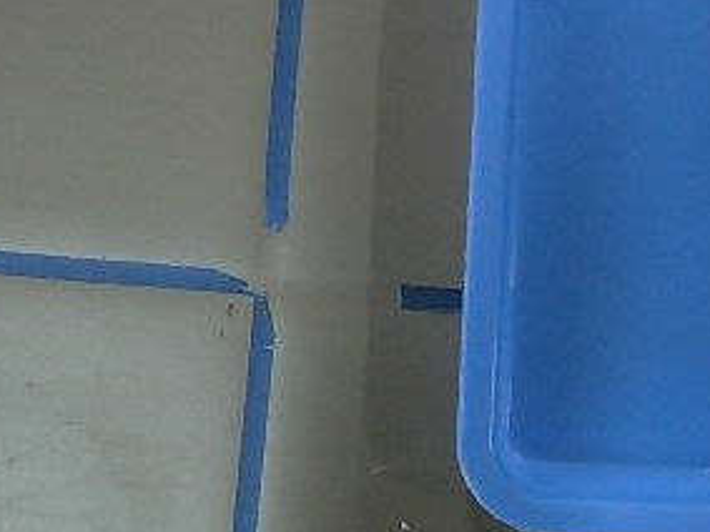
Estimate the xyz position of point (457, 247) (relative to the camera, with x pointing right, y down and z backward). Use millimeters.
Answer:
(43, -8, -489)

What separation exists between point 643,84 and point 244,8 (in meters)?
0.17

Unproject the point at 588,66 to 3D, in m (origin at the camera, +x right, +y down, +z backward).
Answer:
(0.095, -0.082, -0.485)

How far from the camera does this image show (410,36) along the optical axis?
0.49 metres

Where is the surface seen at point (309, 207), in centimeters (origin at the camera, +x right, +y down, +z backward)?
(-1.9, -2.5, -48.7)

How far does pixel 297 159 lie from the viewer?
19.15 inches

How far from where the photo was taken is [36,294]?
483mm

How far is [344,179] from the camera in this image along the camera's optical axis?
1.598ft

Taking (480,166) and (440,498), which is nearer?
(480,166)

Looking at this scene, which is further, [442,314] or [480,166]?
[442,314]

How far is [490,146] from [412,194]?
0.156 ft

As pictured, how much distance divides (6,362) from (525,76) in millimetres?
247

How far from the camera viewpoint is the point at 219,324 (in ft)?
1.59

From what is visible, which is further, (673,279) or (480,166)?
(673,279)

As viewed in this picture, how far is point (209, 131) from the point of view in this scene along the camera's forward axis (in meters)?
0.48

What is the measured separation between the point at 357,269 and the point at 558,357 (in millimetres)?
91

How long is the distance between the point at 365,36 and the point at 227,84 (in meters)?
0.06

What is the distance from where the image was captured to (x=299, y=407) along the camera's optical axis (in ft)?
1.60

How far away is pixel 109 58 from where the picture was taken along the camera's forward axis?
48.3cm

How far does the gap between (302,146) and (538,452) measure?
6.36 inches

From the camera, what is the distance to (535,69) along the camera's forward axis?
19.05 inches
